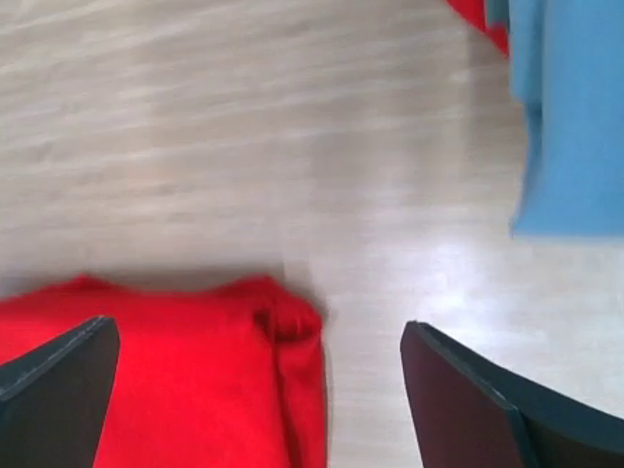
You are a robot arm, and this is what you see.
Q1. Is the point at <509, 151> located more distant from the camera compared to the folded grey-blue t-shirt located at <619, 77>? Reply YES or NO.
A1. YES.

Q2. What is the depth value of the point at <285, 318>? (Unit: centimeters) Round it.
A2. 29cm.

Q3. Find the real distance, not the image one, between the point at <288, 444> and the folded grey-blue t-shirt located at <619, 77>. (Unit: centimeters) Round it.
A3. 24cm.

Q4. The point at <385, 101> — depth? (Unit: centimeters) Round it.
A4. 27cm.

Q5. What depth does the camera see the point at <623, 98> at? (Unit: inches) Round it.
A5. 7in.

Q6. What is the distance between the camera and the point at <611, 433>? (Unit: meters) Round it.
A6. 0.07m.

